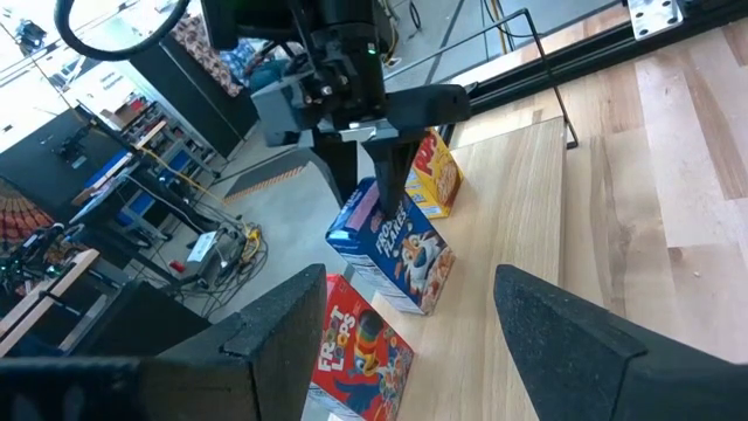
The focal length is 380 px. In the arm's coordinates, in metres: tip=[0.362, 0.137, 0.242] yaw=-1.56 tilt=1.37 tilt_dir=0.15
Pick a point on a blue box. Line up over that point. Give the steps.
Blue box: at (390, 250)
Spot straight below the gripper: below the image
Offset right in the image ≈ -0.071 m
Offset up in the image ≈ 0.172 m
Image right, in the arm's axes = (cos(yaw), sin(yaw)) = (cos(-1.56), sin(-1.56)) = (0.011, -1.000)
Image up, in the arm's axes = (-sin(yaw), cos(yaw)) = (1.000, 0.011)
Move = offset right * image right + offset up * image up = -0.071 * (0.011, -1.000) + 0.172 * (1.000, 0.011) = (0.171, 0.073) m
New position = tip + move = (0.362, 0.137) + (0.171, 0.073) = (0.533, 0.210) m
Distance to move = sqrt(0.171^2 + 0.073^2) = 0.186 m
Lined up before the move (within 0.02 m)? 0.186 >= 0.02, so no
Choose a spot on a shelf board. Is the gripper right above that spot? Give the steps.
Shelf board: at (514, 199)
Spot straight below the gripper: below the image
Offset right in the image ≈ 0.037 m
Offset up in the image ≈ 0.259 m
Image right, in the arm's axes = (cos(yaw), sin(yaw)) = (cos(-1.56), sin(-1.56)) = (0.011, -1.000)
Image up, in the arm's axes = (-sin(yaw), cos(yaw)) = (1.000, 0.011)
Move = offset right * image right + offset up * image up = 0.037 * (0.011, -1.000) + 0.259 * (1.000, 0.011) = (0.259, -0.034) m
New position = tip + move = (0.362, 0.137) + (0.259, -0.034) = (0.621, 0.103) m
Distance to move = sqrt(0.259^2 + (-0.034)^2) = 0.261 m
Lined up (within 0.02 m)? 0.261 >= 0.02, so no
